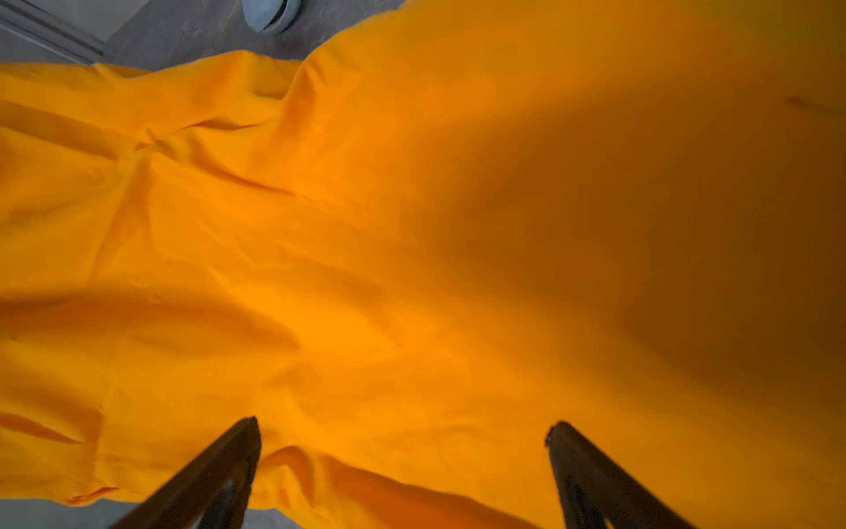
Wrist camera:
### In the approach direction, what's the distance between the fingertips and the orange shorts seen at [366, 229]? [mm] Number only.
103

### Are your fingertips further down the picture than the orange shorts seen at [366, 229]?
yes

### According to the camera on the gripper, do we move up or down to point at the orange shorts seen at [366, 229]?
up

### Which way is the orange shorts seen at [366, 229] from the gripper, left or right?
left

